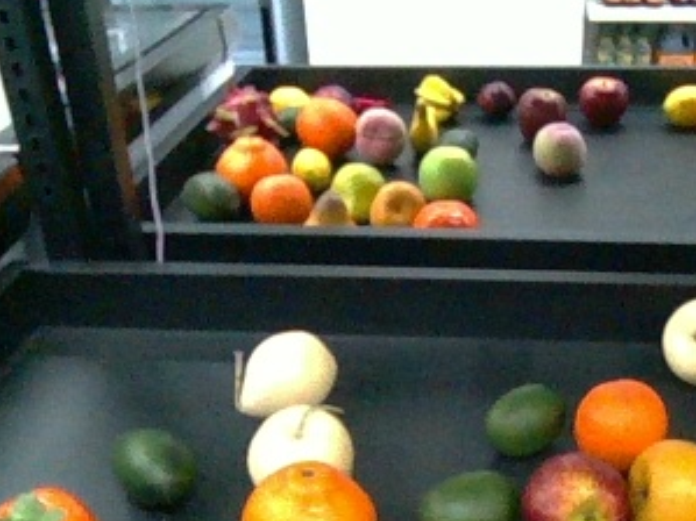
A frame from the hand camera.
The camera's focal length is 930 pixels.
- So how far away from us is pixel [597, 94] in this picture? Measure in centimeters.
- 165.5cm
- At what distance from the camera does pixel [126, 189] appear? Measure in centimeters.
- 107.3cm
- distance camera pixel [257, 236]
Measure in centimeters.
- 116.7cm
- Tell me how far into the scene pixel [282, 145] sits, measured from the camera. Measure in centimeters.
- 164.1cm
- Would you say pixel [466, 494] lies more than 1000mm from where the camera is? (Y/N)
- N
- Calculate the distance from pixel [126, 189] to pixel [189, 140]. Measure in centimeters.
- 49.6cm
